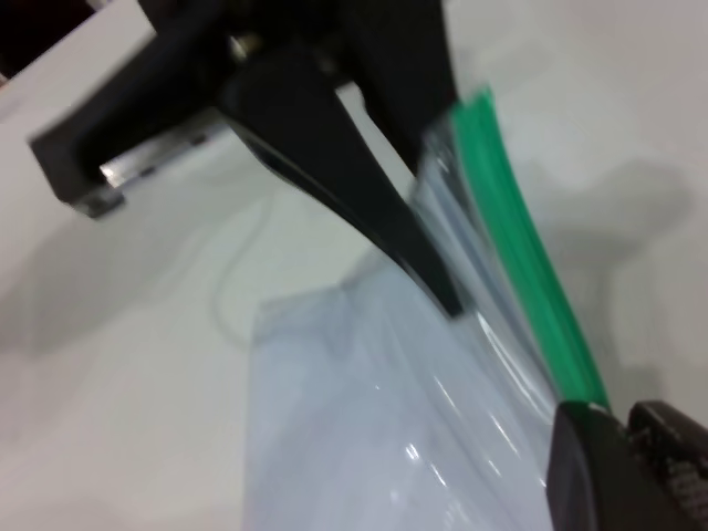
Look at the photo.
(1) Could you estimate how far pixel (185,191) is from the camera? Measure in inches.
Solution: approximately 16.2 inches
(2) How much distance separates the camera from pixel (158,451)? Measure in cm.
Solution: approximately 33.1 centimetres
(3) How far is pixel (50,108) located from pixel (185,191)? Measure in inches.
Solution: approximately 8.3 inches
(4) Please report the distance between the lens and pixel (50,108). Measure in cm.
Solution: approximately 54.7 centimetres
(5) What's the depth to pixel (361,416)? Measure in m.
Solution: approximately 0.287 metres
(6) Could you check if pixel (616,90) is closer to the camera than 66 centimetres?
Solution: yes
